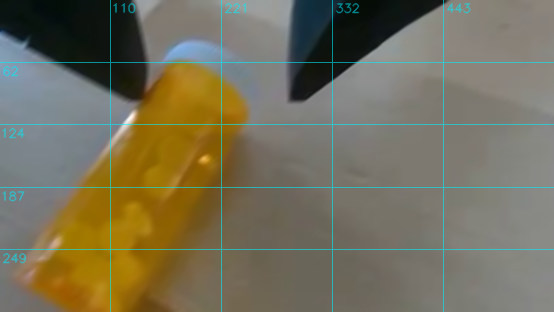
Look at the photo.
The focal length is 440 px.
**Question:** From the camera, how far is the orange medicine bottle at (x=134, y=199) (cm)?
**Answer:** 9.2 cm.

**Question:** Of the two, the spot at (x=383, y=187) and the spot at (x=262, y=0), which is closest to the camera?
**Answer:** The spot at (x=383, y=187).

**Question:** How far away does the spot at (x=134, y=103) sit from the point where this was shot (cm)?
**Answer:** 11.9 cm.

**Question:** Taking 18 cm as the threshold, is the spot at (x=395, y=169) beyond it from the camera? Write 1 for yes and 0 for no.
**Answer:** 0

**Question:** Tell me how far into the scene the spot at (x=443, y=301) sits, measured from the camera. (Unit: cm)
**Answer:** 9.7 cm.

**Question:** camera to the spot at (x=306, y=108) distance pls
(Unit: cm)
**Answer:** 12.4 cm.

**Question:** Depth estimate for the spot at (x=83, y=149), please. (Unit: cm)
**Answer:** 11.0 cm.

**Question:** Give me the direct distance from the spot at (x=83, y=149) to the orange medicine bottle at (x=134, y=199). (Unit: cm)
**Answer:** 2.9 cm.

